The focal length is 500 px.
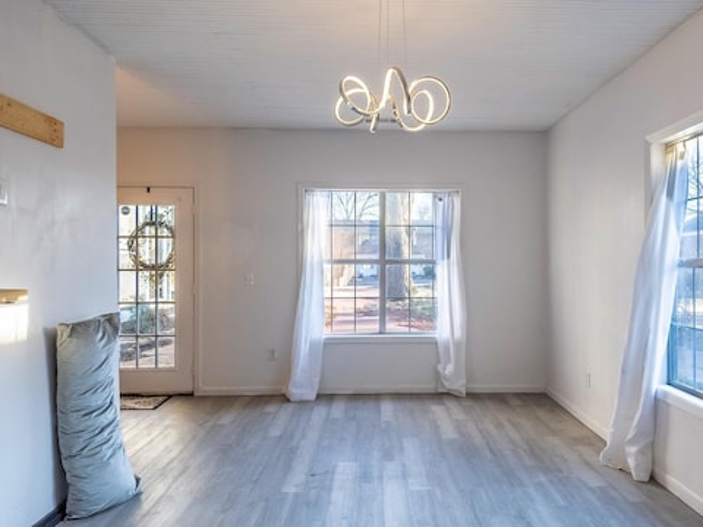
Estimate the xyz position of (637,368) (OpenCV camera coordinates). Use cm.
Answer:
(173, 63, 287)

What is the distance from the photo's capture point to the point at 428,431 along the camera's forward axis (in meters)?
3.78

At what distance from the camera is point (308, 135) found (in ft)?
16.1

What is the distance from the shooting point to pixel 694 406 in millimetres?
2448

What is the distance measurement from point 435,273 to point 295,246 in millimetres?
1426

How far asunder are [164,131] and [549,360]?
4.34 meters

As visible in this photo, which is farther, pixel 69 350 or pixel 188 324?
pixel 188 324

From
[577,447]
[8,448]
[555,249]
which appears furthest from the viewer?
[555,249]

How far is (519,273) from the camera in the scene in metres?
4.85

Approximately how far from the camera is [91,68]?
3.02 metres

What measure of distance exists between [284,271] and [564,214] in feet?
8.79

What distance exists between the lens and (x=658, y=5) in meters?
2.38

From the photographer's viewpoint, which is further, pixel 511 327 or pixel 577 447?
pixel 511 327

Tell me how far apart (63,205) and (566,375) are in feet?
13.0

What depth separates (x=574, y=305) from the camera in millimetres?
4118

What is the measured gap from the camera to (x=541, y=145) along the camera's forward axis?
15.8 feet

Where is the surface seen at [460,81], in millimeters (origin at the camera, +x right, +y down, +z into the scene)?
(786, -1307, 3508)

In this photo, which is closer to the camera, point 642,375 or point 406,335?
point 642,375

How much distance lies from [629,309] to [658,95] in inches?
52.5

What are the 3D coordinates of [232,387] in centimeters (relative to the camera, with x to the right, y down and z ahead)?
(-114, 120, 494)

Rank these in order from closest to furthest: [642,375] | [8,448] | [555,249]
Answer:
[8,448]
[642,375]
[555,249]

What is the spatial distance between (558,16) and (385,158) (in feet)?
8.12

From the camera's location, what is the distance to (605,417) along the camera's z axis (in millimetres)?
3508
